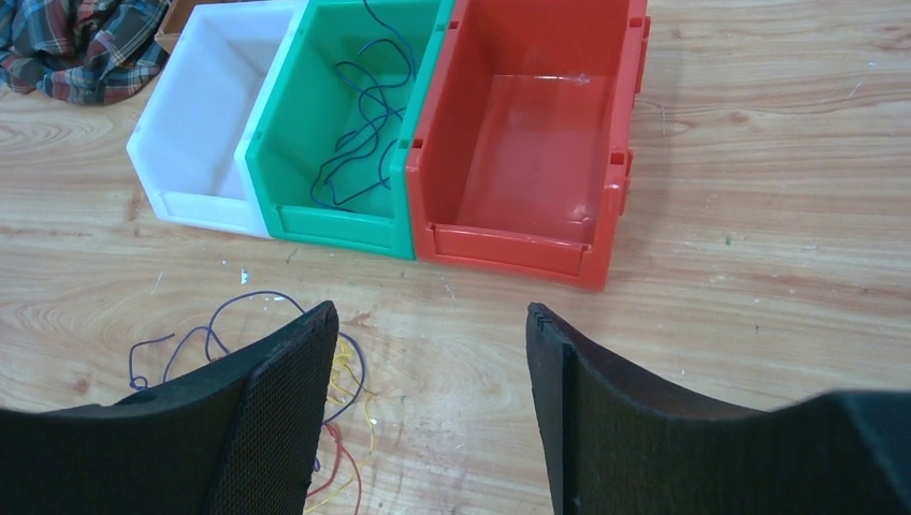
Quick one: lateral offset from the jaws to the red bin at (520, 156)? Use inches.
2 right
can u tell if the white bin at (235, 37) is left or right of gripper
left
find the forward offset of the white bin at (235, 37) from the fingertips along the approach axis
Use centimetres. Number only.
33
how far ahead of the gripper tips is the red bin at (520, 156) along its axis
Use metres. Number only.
0.19
